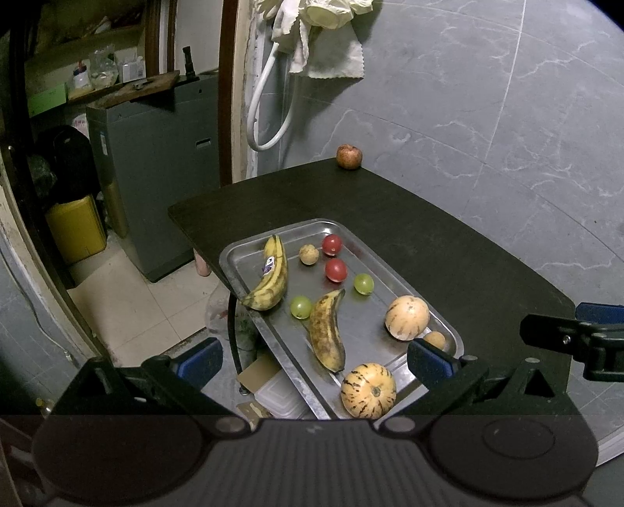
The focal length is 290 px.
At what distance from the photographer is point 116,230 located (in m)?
1.26

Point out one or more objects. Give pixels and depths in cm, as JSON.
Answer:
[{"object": "shiny steel tray", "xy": [449, 332], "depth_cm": 33.8}]

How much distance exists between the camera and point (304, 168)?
26.18 inches

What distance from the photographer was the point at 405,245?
48.4cm

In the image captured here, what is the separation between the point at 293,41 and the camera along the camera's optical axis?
523mm

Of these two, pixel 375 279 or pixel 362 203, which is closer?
pixel 375 279

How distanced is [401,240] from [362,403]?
0.33 metres

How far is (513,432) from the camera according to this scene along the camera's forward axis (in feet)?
0.15

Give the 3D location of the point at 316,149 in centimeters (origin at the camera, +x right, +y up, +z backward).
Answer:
(0.1, 35.4, -80.5)

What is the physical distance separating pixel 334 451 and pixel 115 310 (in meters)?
1.46

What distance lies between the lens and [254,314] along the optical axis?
318mm

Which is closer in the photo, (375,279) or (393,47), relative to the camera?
(375,279)

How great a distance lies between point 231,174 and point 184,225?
21.53 inches

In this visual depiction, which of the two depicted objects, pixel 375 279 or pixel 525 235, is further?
pixel 525 235

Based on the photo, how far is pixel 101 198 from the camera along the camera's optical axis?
1305mm

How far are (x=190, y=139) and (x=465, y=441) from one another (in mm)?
1285

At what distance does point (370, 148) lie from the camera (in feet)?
2.23

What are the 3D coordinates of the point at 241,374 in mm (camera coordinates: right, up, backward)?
(-221, -311, -799)
